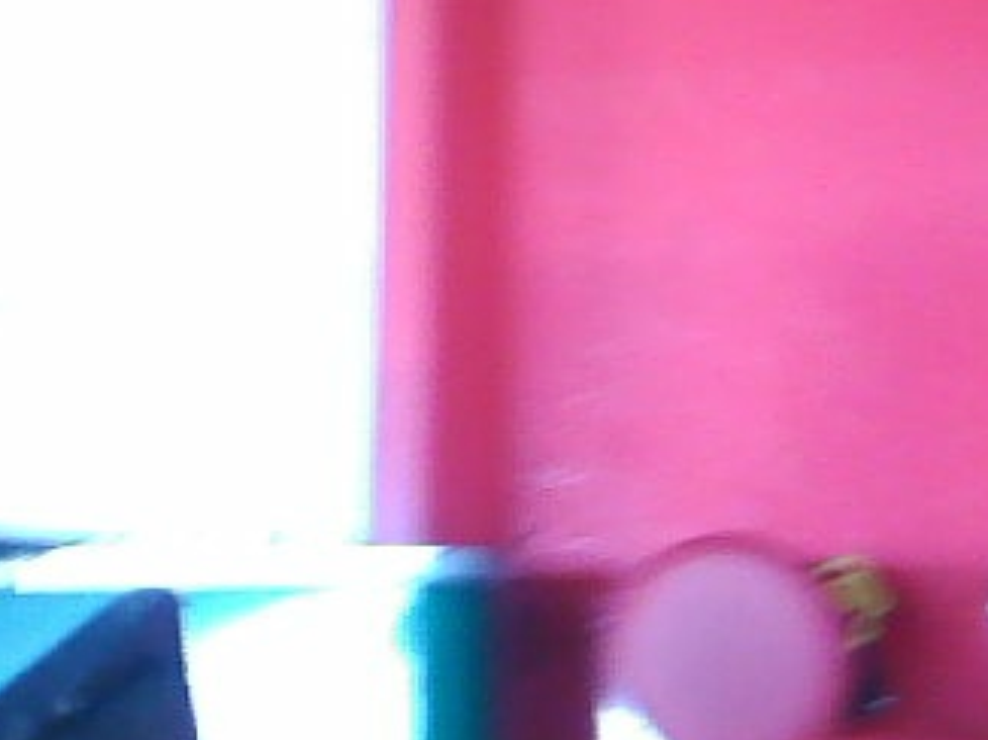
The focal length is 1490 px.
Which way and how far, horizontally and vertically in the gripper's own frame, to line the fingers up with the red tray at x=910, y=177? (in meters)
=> You'd move 0.052 meters to the right and 0.022 meters down.
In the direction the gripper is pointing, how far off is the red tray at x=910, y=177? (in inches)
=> Approx. 8.3 inches.
